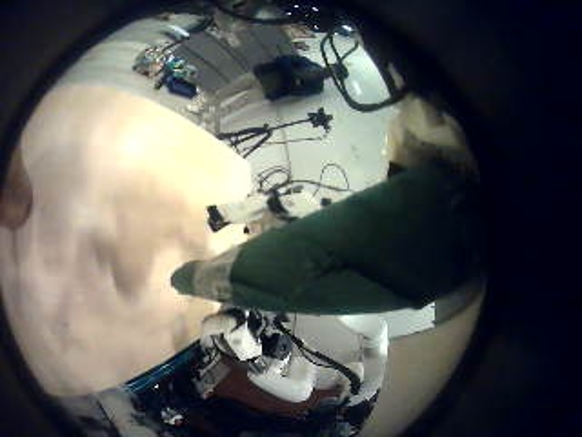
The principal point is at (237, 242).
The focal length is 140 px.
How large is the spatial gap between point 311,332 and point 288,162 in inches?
63.28

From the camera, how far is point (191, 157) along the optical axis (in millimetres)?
367

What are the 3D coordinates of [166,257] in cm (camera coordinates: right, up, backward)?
(-16.9, -3.6, -29.3)

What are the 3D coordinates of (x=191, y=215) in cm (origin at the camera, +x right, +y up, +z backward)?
(-13.3, 7.5, -36.6)

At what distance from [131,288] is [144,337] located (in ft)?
0.375

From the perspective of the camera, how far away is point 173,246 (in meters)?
0.311

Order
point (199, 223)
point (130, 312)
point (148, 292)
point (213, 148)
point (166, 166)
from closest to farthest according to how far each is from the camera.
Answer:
1. point (130, 312)
2. point (148, 292)
3. point (166, 166)
4. point (199, 223)
5. point (213, 148)

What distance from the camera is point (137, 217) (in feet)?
0.773

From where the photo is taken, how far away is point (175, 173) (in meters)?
0.318

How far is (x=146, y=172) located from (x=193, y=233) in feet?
0.655

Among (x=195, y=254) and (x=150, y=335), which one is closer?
(x=150, y=335)

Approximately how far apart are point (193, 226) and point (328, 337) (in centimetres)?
151.0

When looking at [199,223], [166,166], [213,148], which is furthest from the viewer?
[213,148]

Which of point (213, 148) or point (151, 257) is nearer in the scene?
point (151, 257)

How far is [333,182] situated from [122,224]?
119.0cm

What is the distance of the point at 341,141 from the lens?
0.779 m

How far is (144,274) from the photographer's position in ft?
0.797

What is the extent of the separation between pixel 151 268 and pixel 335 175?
1193mm

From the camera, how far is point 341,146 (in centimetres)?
79.2

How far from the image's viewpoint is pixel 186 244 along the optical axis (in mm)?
346

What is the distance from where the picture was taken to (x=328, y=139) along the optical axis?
32.80 inches

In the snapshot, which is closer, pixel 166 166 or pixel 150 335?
pixel 150 335

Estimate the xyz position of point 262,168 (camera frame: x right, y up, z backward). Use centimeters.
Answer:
(22.5, 70.7, -119.3)
